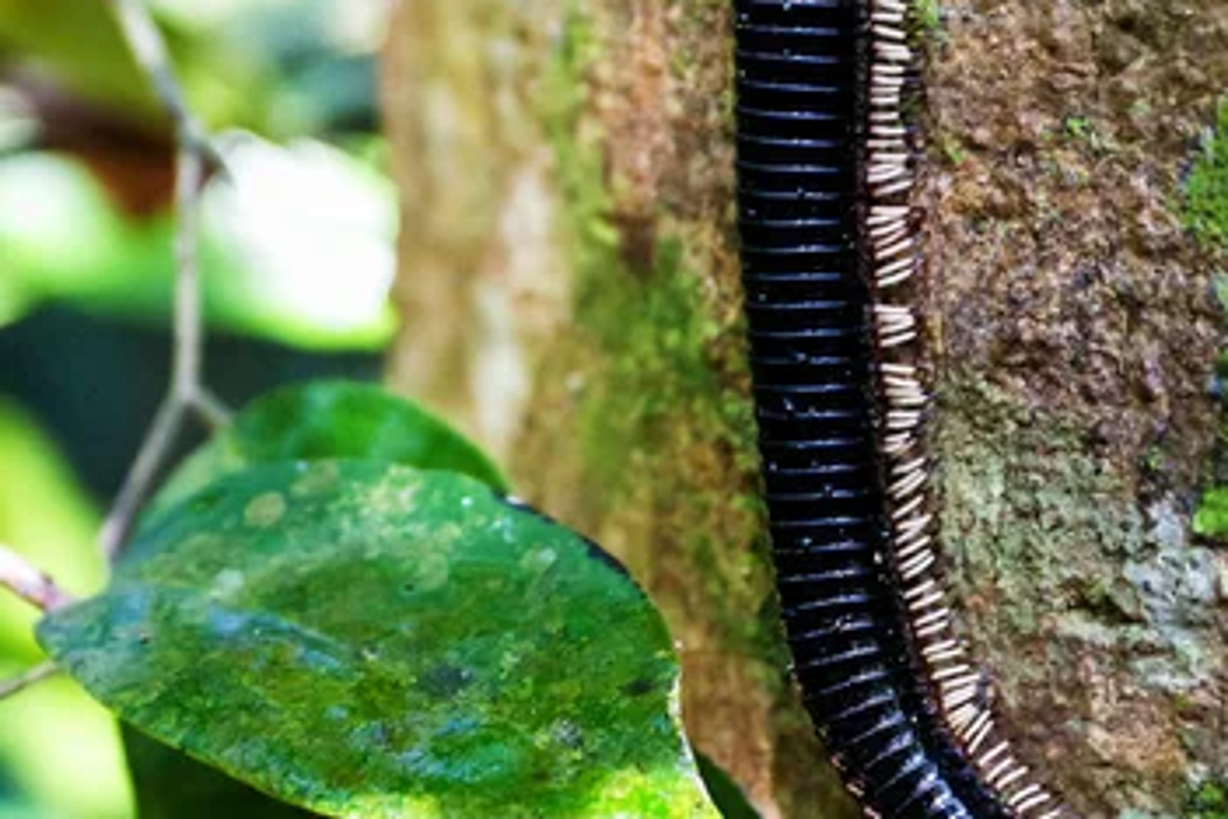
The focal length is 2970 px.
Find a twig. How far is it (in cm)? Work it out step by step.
Location: (190, 295)
Endpoints: (113, 554), (148, 15)
Span in the image = sqrt((148 - 113)^2 + (554 - 15)^2) = 540 px
Physical span ≈ 5.4 cm
Distance = focal length * physical span / span in the image = 2970 * 5.4 / 540 = 29.7 cm
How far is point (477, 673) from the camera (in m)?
0.23
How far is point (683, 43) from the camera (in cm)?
25.7
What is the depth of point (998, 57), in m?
0.23
